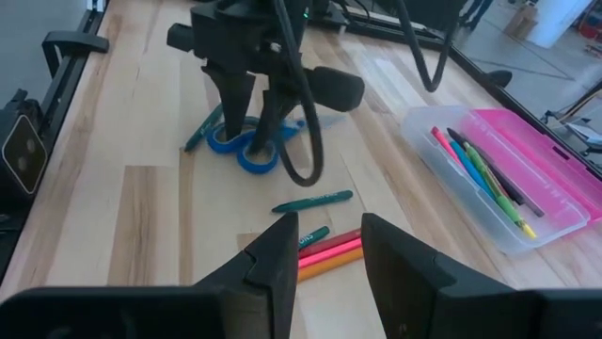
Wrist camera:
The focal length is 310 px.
How far away along the pointing direction is the scissors located at [246, 146] from the gripper fingertips?
20.1 cm from the fingertips.
